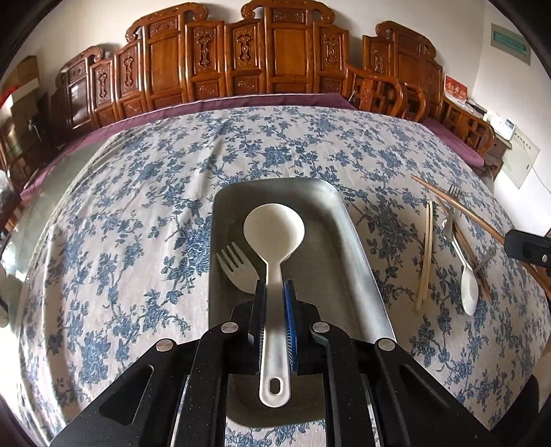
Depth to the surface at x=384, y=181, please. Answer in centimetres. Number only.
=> 31.1
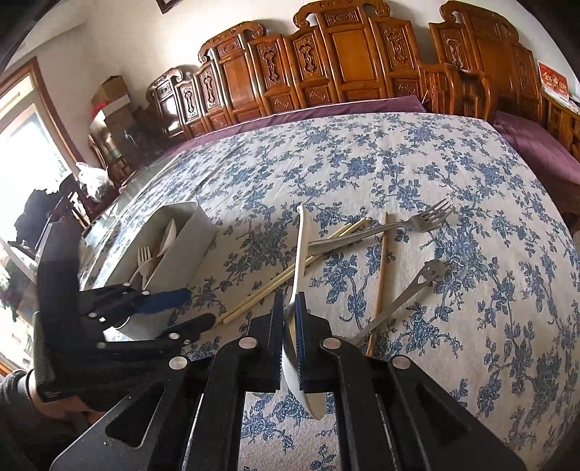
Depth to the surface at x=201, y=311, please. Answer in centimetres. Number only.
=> 23.6
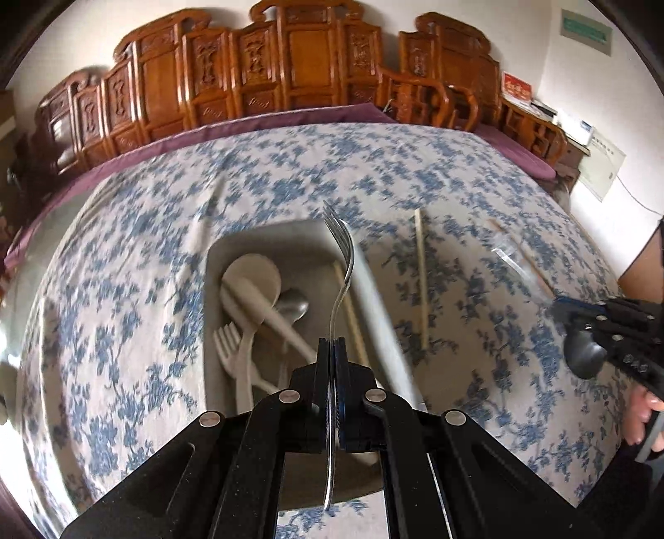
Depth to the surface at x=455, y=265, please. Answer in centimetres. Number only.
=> 26.5
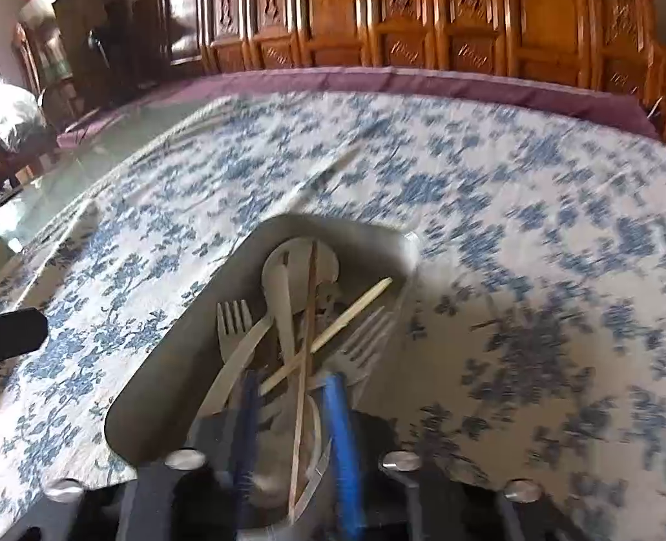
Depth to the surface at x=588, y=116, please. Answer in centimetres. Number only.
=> 77.5
